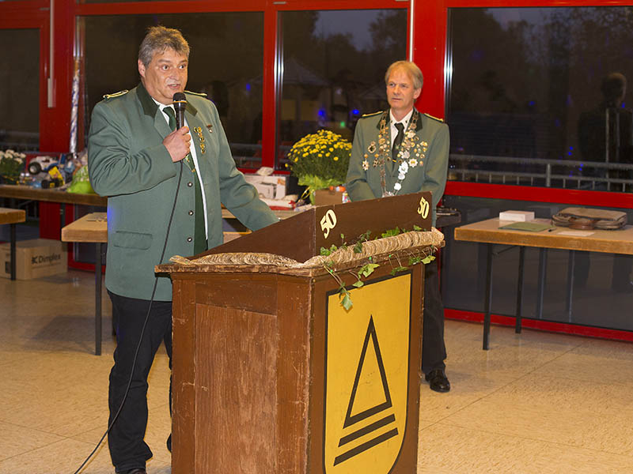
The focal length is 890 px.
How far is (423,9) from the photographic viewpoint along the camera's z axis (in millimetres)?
6210

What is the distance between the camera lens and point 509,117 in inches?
240

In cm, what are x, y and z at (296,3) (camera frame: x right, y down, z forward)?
(-15, -179, 679)

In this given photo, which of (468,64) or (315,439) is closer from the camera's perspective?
(315,439)

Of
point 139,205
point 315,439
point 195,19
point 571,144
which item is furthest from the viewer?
point 195,19

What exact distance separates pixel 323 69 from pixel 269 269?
15.3ft

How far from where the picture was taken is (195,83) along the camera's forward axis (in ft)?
24.2

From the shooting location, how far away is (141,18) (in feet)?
24.7

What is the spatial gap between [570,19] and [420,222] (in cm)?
355

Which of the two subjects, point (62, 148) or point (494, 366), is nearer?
point (494, 366)

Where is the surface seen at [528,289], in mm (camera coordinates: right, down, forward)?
(1465, 364, 6147)

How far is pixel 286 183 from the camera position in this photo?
5996mm

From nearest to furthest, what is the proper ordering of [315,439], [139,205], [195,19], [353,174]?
1. [315,439]
2. [139,205]
3. [353,174]
4. [195,19]

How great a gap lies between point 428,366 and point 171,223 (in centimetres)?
214

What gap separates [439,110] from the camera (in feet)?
20.5

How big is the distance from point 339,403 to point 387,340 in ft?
0.99

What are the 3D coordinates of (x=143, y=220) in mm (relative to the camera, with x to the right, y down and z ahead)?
(-599, -59, 3081)

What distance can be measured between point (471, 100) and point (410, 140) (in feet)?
6.21

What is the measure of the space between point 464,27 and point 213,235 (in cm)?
357

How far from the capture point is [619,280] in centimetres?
585

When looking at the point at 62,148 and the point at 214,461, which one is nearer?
the point at 214,461

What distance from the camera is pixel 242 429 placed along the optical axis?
2510mm

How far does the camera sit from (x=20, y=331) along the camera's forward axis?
575cm
